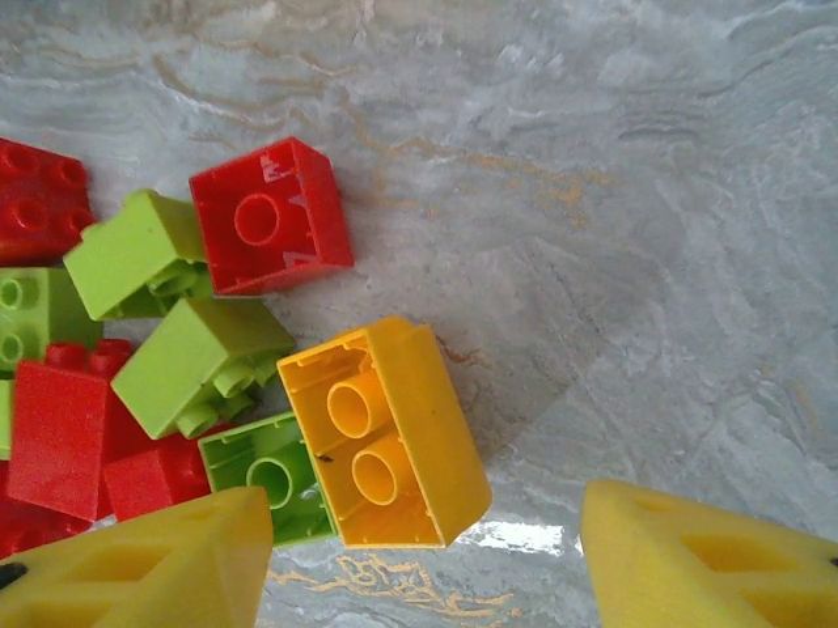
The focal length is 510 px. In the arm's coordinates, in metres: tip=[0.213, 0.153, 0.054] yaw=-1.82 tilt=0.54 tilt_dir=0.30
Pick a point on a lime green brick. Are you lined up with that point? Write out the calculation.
Lime green brick: pixel (140, 261)
Where the gripper would land: (443, 487)
Gap right in the image ~ -0.075 m
Gap up in the image ~ 0.050 m
Image right, in the arm's axes = (cos(yaw), sin(yaw)) = (cos(-1.82), sin(-1.82)) = (-0.247, -0.969)
Image up, in the arm's axes = (-sin(yaw), cos(yaw)) = (0.969, -0.247)
Move = gap right * image right + gap up * image up = -0.075 * (-0.247, -0.969) + 0.050 * (0.969, -0.247) = (0.067, 0.060) m
Goal = tip + move = (0.213, 0.153) + (0.067, 0.060) = (0.280, 0.213) m
Distance to move = sqrt(0.067**2 + 0.060**2) = 0.090 m
Lined up (within 0.02 m)? 0.090 >= 0.02, so no
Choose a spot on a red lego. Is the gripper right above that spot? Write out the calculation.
Red lego: pixel (269, 208)
Where the gripper would land: (443, 487)
Gap right in the image ~ -0.047 m
Gap up in the image ~ 0.063 m
Image right, in the arm's axes = (cos(yaw), sin(yaw)) = (cos(-1.82), sin(-1.82)) = (-0.247, -0.969)
Image up, in the arm's axes = (-sin(yaw), cos(yaw)) = (0.969, -0.247)
Move = gap right * image right + gap up * image up = -0.047 * (-0.247, -0.969) + 0.063 * (0.969, -0.247) = (0.073, 0.030) m
Goal = tip + move = (0.213, 0.153) + (0.073, 0.030) = (0.286, 0.183) m
Distance to move = sqrt(0.073**2 + 0.030**2) = 0.079 m
Lined up (within 0.02 m)? 0.079 >= 0.02, so no
